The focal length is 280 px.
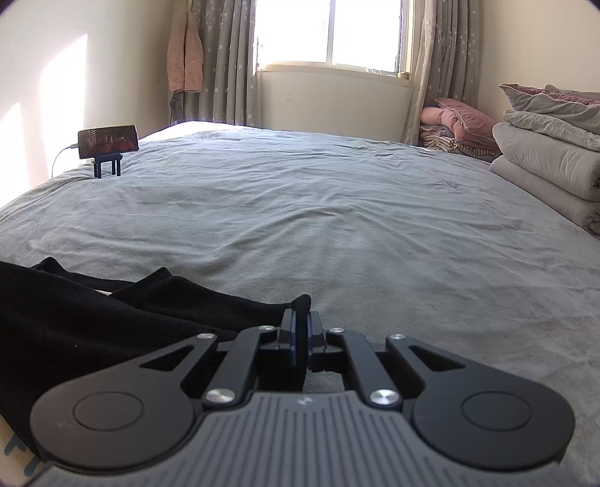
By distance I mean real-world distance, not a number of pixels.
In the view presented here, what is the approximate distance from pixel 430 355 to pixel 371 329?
0.394ft

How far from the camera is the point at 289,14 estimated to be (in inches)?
68.82

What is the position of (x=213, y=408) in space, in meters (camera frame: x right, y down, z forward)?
(-0.020, 0.036, 0.053)

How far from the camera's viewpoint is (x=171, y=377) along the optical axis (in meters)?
0.06

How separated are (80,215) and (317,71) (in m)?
2.20

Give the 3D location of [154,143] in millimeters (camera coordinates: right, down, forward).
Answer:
(-516, -369, 830)

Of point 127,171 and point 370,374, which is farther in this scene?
point 127,171

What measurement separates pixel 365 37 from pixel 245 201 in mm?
2413

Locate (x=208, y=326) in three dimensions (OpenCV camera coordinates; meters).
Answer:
(-0.056, 0.046, 0.157)

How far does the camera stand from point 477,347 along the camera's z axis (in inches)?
6.95

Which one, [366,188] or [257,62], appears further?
[257,62]

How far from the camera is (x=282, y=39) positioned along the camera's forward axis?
187.0 cm

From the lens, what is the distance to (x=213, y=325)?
0.16 m

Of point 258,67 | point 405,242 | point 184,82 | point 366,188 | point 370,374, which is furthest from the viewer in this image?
point 258,67

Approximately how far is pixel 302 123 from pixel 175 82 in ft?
3.57

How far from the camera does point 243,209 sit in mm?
370

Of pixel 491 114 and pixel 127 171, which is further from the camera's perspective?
pixel 491 114

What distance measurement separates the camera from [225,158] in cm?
66.1

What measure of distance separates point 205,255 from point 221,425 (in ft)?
0.76

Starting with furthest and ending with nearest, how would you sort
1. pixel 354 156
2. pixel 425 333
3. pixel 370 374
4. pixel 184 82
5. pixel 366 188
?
pixel 184 82
pixel 354 156
pixel 366 188
pixel 425 333
pixel 370 374

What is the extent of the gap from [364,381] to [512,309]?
24.8 cm

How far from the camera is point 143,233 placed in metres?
0.29

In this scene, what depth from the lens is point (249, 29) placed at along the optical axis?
1649 mm
